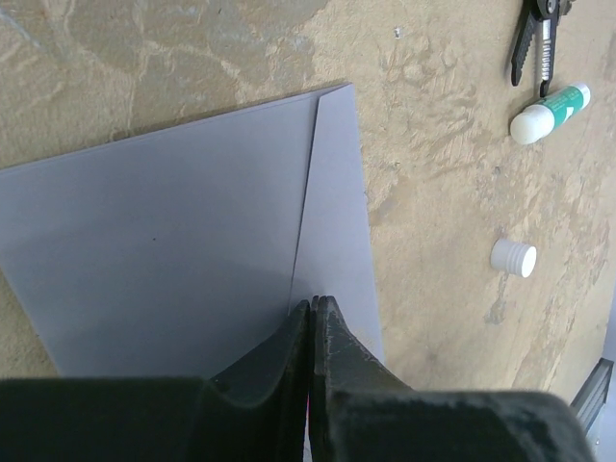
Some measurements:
> What distance separates the point at 125,155 from the camera? Tell me briefly.
Approximately 103 mm.
> Okay, how far behind the point at 115,142 does the point at 498,143 sit? Tell me briefly.
125 mm behind.
> Could you estimate how far the point at 241,415 is from the camera? Tell me briefly.
Approximately 43 mm.
